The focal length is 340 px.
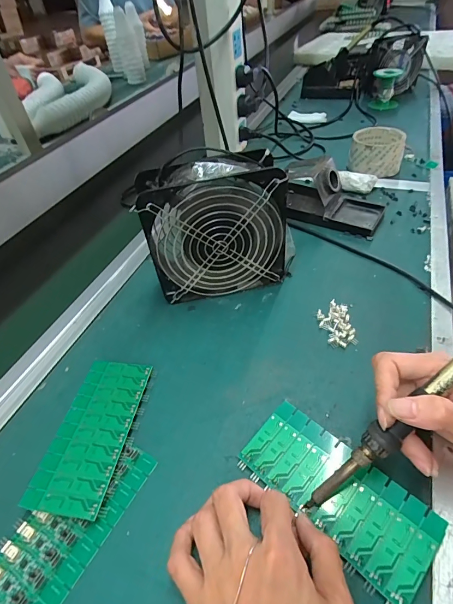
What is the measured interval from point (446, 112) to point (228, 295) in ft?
5.474

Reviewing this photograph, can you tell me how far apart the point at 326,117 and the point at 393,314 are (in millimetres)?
620

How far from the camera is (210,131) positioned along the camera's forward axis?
597 millimetres

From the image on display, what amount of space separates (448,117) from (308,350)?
1725 mm

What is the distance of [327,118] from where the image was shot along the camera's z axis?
0.801 m

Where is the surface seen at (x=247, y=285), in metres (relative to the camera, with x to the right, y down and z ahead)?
(0.026, -0.020, 0.423)

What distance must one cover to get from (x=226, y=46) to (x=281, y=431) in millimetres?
523

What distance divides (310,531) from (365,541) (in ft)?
0.142

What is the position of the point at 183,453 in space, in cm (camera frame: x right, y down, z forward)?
(-3.7, 13.0, 29.7)

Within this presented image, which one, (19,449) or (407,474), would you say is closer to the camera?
(407,474)

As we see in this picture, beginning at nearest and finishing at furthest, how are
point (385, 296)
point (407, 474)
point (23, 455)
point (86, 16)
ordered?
1. point (407, 474)
2. point (23, 455)
3. point (385, 296)
4. point (86, 16)

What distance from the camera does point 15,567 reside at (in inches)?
9.73

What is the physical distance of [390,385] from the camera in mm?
237

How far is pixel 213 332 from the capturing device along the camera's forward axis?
0.389 meters

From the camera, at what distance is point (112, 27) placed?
50.33 inches

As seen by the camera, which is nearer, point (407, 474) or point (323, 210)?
point (407, 474)

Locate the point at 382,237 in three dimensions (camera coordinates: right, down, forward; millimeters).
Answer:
(215, -89, 476)

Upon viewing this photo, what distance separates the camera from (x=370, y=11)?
1575mm

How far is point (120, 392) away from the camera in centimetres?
33.3

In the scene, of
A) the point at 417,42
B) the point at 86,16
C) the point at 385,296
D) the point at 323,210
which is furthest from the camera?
the point at 86,16

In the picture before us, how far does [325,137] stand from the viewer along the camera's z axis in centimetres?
73.4

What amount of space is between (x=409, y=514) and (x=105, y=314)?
1.177 feet

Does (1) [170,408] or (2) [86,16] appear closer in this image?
(1) [170,408]
